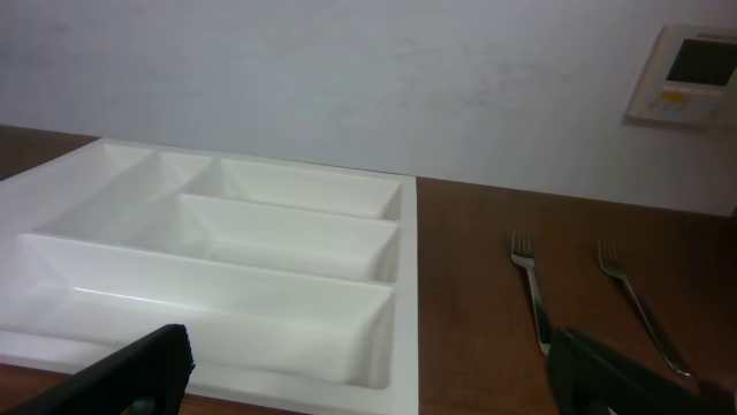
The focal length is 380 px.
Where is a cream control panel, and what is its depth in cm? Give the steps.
Pixel: (689, 75)
Edge pixels: (679, 123), (688, 25)
Apparent size = √((688 - 679)² + (123 - 25)²) = 98 px
Physical size ≈ 13.1 cm
Distance = focal length · physical size / apparent size = 380 · 13.1 / 98 = 50.8 cm
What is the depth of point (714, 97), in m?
0.516
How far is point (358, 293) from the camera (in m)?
0.305
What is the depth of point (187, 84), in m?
0.593
